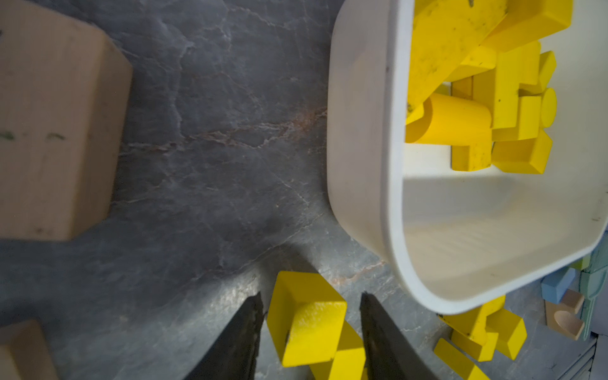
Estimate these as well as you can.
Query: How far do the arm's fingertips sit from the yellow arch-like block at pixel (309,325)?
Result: That's about 14 mm.
